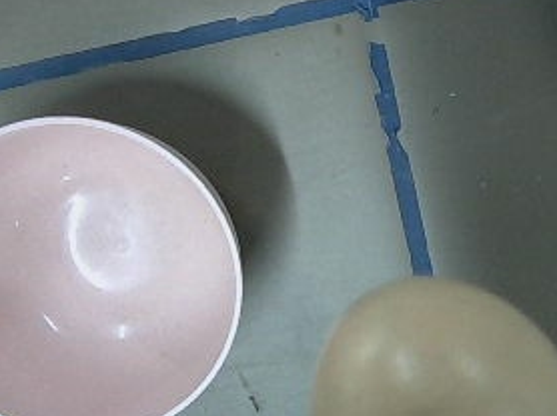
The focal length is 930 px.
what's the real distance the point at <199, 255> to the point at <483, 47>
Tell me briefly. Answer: 0.171 m or so.
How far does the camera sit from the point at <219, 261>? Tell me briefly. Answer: 0.447 m from the camera.
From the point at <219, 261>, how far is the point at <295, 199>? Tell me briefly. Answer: I get 0.053 m.
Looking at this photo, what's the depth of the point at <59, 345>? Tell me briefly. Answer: About 0.474 m.
